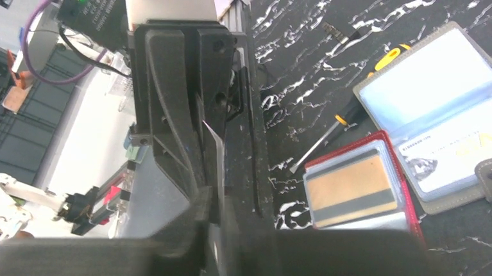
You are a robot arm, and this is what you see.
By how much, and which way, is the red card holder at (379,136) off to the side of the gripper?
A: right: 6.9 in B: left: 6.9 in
A
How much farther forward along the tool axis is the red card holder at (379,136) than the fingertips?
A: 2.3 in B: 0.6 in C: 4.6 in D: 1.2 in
C
